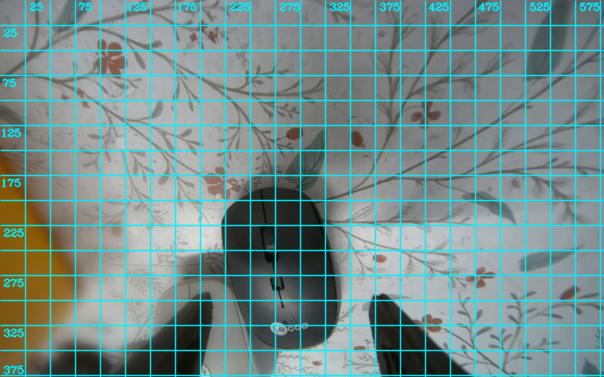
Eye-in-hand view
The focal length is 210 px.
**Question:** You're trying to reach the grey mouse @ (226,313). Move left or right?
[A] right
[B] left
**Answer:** B

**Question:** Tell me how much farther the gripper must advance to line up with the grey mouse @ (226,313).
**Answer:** 2.4cm

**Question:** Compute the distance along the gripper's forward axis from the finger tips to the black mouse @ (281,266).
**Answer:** 1.9cm

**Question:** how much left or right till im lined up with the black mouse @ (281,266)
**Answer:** 0.7cm left

